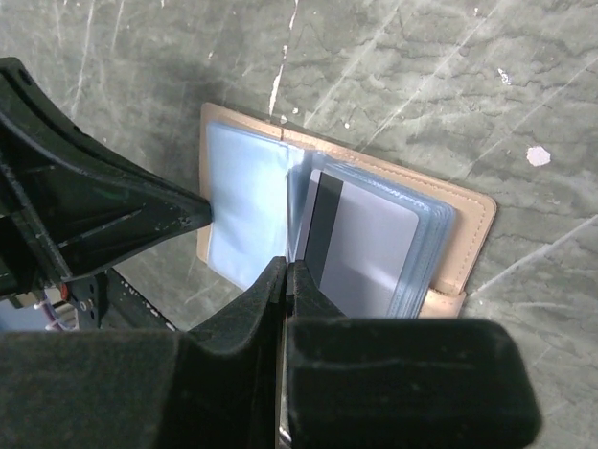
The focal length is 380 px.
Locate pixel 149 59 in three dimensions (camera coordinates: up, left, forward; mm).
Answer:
(103, 94, 234)

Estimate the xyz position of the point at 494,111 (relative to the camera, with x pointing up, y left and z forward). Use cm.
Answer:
(4.0, -7.0, 13.3)

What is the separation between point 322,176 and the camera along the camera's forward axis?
17.0cm

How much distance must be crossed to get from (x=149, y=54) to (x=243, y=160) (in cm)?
10.1

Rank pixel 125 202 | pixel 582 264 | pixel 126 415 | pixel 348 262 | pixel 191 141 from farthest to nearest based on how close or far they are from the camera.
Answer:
pixel 191 141 → pixel 125 202 → pixel 348 262 → pixel 582 264 → pixel 126 415

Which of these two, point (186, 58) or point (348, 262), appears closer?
point (348, 262)

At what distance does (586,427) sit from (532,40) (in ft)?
0.477

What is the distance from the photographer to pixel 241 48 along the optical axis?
19.0 centimetres

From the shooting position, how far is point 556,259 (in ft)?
0.441

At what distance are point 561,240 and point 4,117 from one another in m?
0.213

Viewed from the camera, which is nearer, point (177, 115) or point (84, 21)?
point (177, 115)

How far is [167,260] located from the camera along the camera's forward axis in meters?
0.286

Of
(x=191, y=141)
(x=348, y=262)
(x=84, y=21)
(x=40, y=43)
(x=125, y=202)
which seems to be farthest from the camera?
(x=40, y=43)

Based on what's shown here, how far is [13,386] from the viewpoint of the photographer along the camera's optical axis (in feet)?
0.103

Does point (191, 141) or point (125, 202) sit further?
point (191, 141)

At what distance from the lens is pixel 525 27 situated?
12.1cm

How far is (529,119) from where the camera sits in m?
0.127

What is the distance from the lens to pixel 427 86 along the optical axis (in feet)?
0.471

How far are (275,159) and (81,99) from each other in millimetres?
201

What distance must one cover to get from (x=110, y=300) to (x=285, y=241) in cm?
24.5

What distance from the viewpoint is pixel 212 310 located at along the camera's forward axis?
0.270 metres

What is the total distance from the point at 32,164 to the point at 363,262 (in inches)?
5.96

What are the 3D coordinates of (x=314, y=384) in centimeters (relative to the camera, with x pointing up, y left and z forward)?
(-1.3, -0.1, 3.1)
